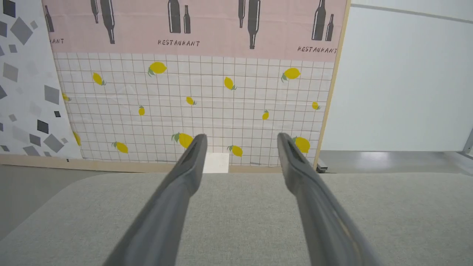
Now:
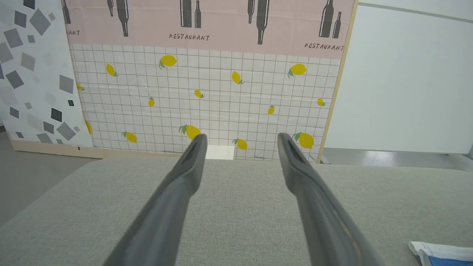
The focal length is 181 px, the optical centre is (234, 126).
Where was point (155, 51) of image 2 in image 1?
[143, 58]
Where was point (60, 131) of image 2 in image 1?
[47, 143]
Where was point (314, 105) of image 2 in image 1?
[309, 109]
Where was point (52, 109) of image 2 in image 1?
[38, 121]
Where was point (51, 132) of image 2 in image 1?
[38, 144]
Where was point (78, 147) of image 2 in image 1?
[67, 160]
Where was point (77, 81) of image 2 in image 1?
[62, 91]
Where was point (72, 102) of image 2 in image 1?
[58, 113]
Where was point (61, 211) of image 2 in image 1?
[40, 244]
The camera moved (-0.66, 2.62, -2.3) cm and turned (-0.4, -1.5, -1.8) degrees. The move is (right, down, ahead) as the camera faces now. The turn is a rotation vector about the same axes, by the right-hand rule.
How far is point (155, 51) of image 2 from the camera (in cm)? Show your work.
Match in image 1: (143, 58)
Lens distortion: small
With the camera's turn undone = (143, 58) rotated by (0.4, 1.5, 1.8) degrees = (151, 55)
Disparity in x = 151 - 155 = -4 px, too small to triangulate
Depth by eye ≈ 79.3 cm
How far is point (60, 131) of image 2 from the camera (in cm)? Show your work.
Match in image 1: (47, 143)
Lens distortion: too large to triangulate
Depth by eye ≈ 95.3 cm
